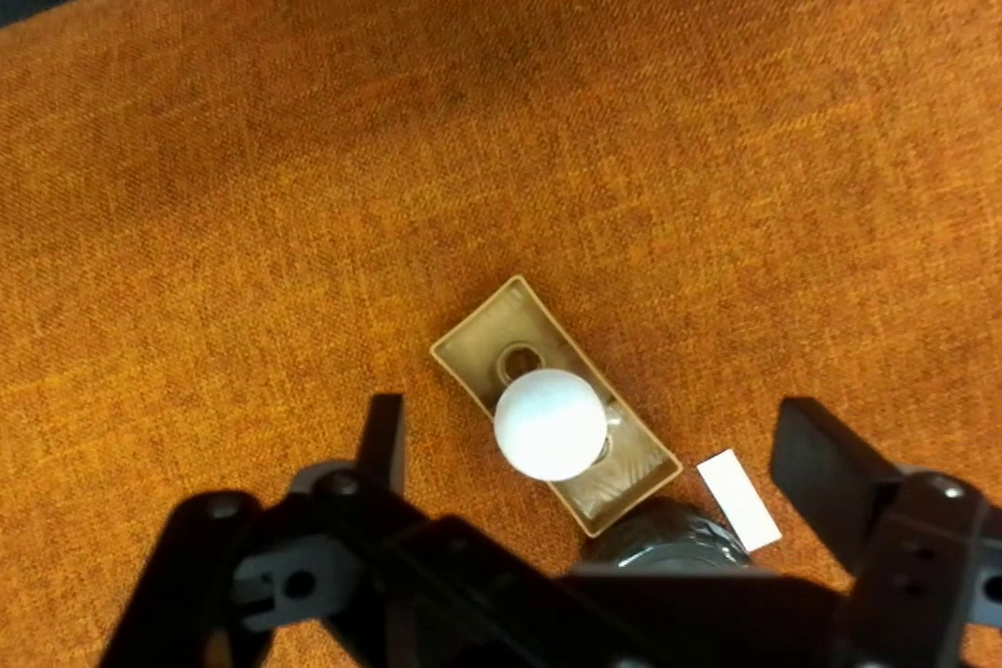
the white ball located at x=551, y=416 width across (cm) ... 3.6
the white strip located at x=724, y=474 / the white ball located at x=551, y=416 distance (cm) ... 7.8
camera range to the tan tray located at x=509, y=340 (cm) ... 24.3
